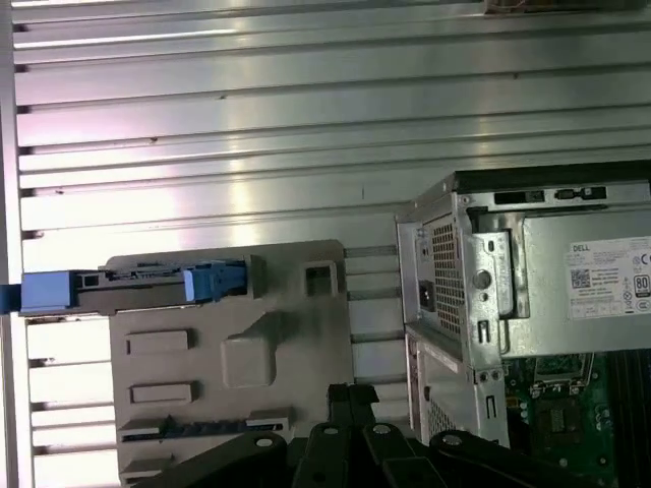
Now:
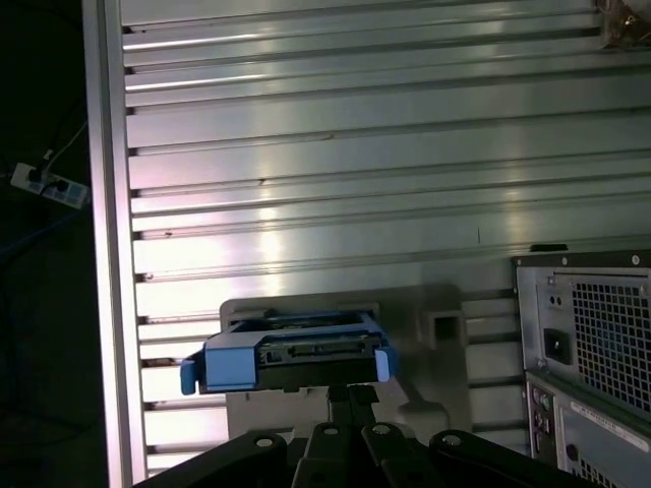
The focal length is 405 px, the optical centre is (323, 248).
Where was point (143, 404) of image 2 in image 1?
[30, 361]
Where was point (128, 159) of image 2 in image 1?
[17, 116]
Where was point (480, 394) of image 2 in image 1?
[363, 349]
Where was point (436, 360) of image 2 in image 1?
[320, 315]
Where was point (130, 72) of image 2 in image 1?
[21, 29]
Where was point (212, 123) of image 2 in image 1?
[104, 82]
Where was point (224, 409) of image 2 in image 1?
[111, 364]
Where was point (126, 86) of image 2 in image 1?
[15, 44]
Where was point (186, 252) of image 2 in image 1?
[77, 209]
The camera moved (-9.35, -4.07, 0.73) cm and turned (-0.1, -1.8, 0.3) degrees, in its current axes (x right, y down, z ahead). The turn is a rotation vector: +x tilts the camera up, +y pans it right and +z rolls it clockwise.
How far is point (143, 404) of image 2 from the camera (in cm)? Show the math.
Same point in image 1: (30, 361)
Lens distortion: small
Without the rotation = (30, 361) rotated by (0.1, 1.8, -0.3) degrees = (50, 359)
Disparity in x = 50 − 143 = -93 px
Pixels from centre = 50 − 323 = -273 px
Depth = (focal length × move right − pixels from centre × move ahead) / disparity = (405 × (-9.35) − (-273) × 0.73) / (-93) = (-3786.75 − (-199.29)) / (-93) = -3587.46 / (-93) = 38.6 cm
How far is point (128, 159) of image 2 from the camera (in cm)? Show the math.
Same point in image 1: (17, 116)
Lens distortion: small
Without the rotation = (17, 116) rotated by (0.1, 1.8, -0.3) degrees = (36, 120)
Disparity in x = 36 − 128 = -92 px
Pixels from centre = 36 − 323 = -287 px
Depth = (focal length × move right − pixels from centre × move ahead) / disparity = (405 × (-9.35) − (-287) × 0.73) / (-92) = (-3786.75 − (-209.51)) / (-92) = -3577.24 / (-92) = 38.9 cm
